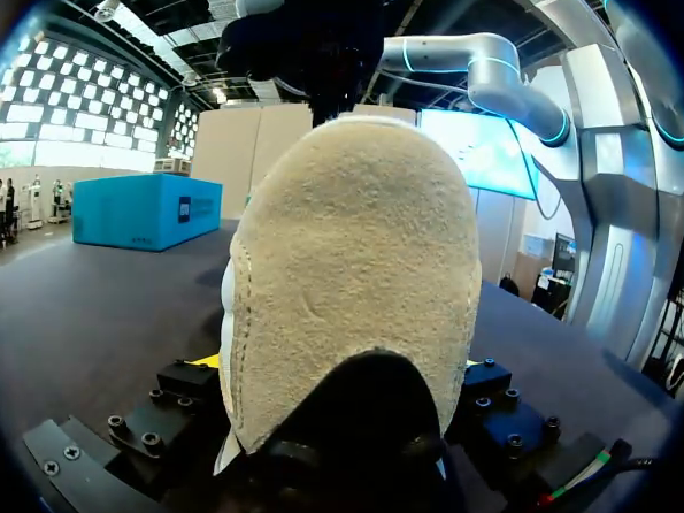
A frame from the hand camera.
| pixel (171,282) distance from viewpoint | 0.8 feet |
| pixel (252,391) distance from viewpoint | 0.2 feet |
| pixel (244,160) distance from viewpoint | 7.3 feet |
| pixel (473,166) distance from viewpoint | 5.4 feet |
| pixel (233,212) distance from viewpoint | 7.7 feet |
